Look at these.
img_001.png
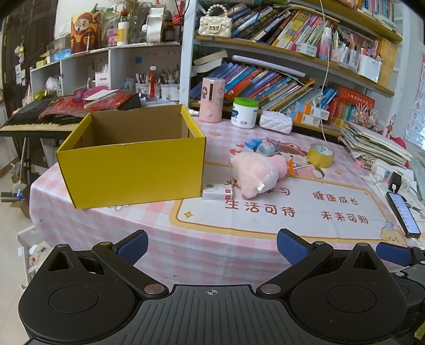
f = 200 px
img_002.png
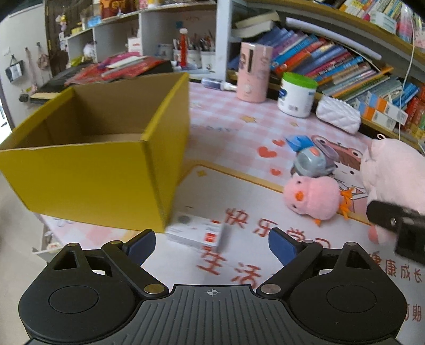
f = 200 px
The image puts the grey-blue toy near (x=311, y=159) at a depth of 225 millimeters.
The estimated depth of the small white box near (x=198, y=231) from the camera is 198 millimeters.
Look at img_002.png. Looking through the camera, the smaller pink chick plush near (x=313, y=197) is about 207 millimeters away.
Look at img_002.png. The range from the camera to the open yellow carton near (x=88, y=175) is 148 millimeters.
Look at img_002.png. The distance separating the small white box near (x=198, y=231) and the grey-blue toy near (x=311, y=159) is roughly 160 millimeters.
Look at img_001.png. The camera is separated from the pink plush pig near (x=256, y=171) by 341 millimeters.
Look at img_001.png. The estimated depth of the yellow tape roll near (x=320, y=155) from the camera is 508 millimeters.
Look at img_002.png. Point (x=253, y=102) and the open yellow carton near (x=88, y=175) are 457 millimeters apart.
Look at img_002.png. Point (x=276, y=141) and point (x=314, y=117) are 210 millimeters apart.
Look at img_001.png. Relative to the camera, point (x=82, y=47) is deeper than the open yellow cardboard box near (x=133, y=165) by 378 millimeters.
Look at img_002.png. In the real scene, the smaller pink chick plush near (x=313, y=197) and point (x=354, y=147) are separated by 299 millimeters, point to point.
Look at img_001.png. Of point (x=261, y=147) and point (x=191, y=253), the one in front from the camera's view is point (x=191, y=253).
